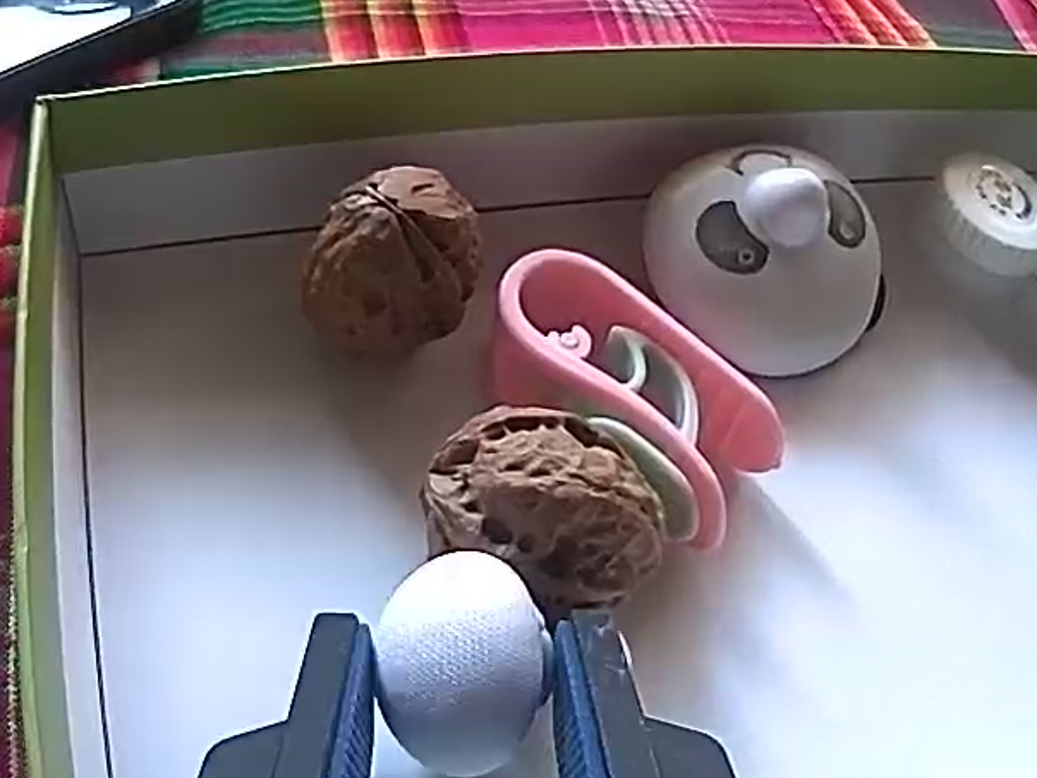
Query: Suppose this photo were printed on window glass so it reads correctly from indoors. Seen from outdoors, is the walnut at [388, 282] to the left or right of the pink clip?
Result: right
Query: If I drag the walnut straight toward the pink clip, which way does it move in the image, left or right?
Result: right
